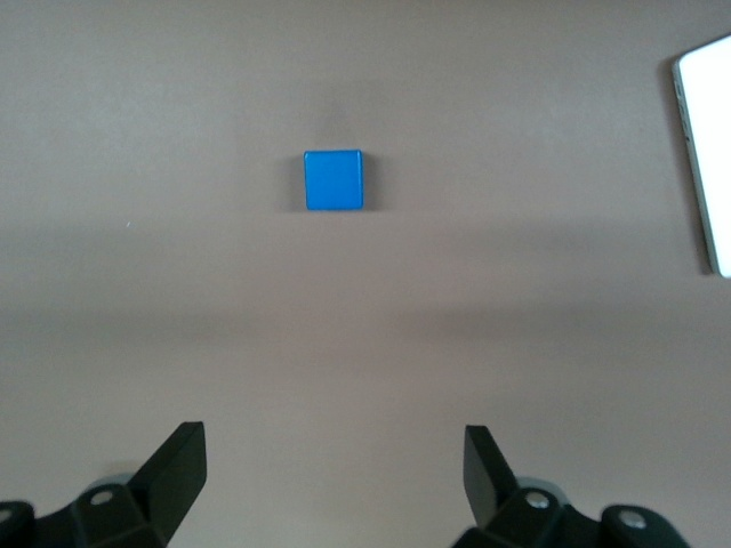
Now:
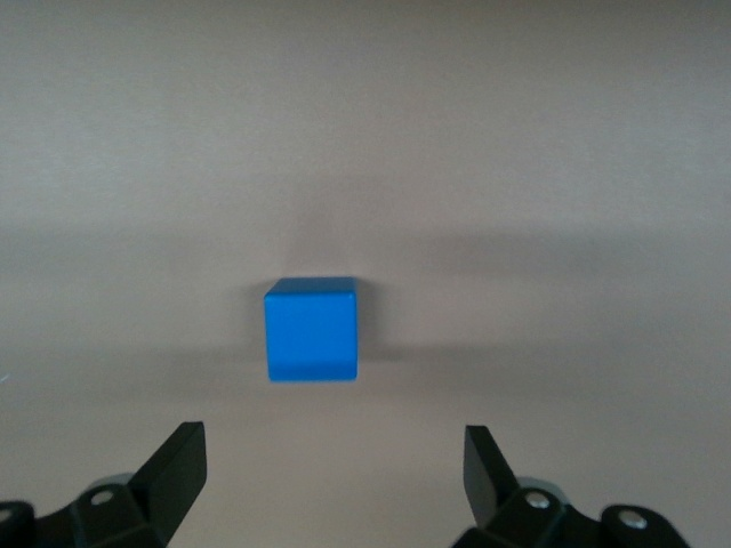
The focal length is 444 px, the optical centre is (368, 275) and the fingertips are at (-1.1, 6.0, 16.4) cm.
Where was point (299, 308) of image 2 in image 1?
[326, 160]
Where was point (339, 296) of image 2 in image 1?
[351, 153]
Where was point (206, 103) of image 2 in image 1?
[260, 30]
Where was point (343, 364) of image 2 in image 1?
[353, 197]
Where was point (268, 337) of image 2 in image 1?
[306, 179]
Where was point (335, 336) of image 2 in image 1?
[348, 178]
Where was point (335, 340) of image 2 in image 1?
[349, 181]
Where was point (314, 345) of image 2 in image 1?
[335, 184]
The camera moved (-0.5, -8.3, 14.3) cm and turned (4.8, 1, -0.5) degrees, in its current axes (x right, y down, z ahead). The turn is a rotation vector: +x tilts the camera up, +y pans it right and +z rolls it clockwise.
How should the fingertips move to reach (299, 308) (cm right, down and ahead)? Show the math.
Same point in image 1: (326, 160)
Lens distortion: small
Corrected for the turn = (326, 160) rotated by (-4.8, -1, 0.5) degrees = (320, 198)
Disparity in y = 198 - 308 = -110 px
Pixels from centre = 198 - 275 = -77 px
Depth = (focal length · move down - pixels from centre · move ahead) / disparity = (444 · (-8.3) - (-77) · 14.3) / (-110) = (-3685.2 - (-1101.1)) / (-110) = -2584.1 / (-110) = 23.5 cm
Right of the camera = (x - centre x) · depth / focal length = (299 - 368) · 23.5 / 444 = -3.7 cm
Down from the camera = (y - centre y) · depth / focal length = (308 - 275) · 23.5 / 444 = 1.7 cm
Offset = (right, down, depth) - fingertips = (-3.7, 1.7, 23.5) - (-1.1, 6.0, 16.4) = (-2.6, -4.3, 7.1) cm
Is that point where the fingertips would close? no
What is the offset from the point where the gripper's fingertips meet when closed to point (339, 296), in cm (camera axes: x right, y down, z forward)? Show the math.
Same point in image 1: (351, 153)
Lens distortion: small
Corrected for the turn = (351, 153) rotated by (-4.8, -1, 0.5) degrees = (345, 192)
Disparity in y = 192 - 296 = -104 px
Pixels from centre = 192 - 275 = -83 px
Depth = (focal length · move down - pixels from centre · move ahead) / disparity = (444 · (-8.3) - (-83) · 14.3) / (-104) = (-3685.2 - (-1186.9)) / (-104) = -2498.3 / (-104) = 24.0 cm
Right of the camera = (x - centre x) · depth / focal length = (339 - 368) · 24.0 / 444 = -1.6 cm
Down from the camera = (y - centre y) · depth / focal length = (296 - 275) · 24.0 / 444 = 1.1 cm
Offset = (right, down, depth) - fingertips = (-1.6, 1.1, 24.0) - (-1.1, 6.0, 16.4) = (-0.5, -4.9, 7.6) cm
Is that point where the fingertips would close? no
